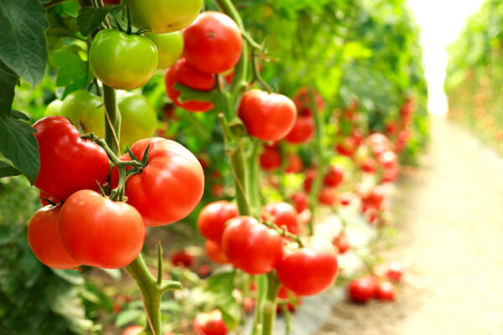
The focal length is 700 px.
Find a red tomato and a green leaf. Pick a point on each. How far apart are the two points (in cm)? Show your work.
Red tomato: at (164, 182), depth ~ 62.9 cm
Green leaf: at (93, 18), depth ~ 60.0 cm
Offset in the image plane ~ 15.3 cm
Depth offset = 62.9 - 60.0 = 2.9 cm
Distance = sqrt(offset in the image plane**2 + depth offset**2) = sqrt(15.3**2 + 2.9**2) = 15.6 cm
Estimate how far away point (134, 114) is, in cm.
75.4
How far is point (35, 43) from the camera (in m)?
0.55
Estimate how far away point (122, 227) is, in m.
0.59
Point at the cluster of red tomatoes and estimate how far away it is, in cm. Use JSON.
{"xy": [96, 212], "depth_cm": 58.6}
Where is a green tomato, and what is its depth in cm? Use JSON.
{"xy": [122, 59], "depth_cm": 61.1}
